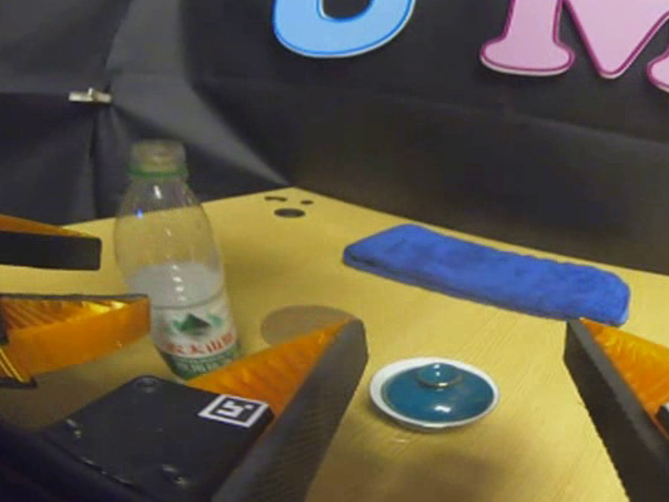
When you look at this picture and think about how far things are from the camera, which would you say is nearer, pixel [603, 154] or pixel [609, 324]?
pixel [609, 324]
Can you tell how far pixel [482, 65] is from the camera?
0.417 m
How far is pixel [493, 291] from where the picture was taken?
0.400 m
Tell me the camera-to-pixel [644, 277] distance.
0.402 m
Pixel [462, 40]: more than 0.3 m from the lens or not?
yes
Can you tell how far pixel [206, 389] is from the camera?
0.104 m
